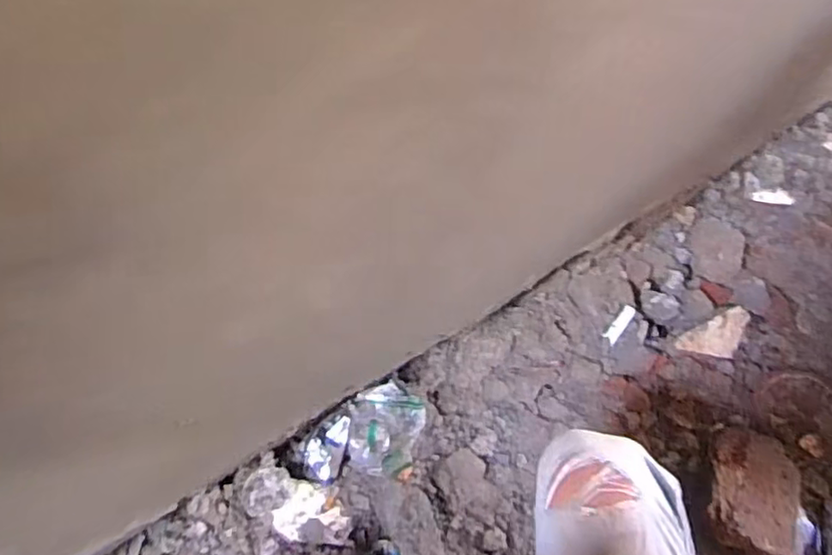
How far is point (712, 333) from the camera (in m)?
0.969
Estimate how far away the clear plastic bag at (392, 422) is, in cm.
89.2
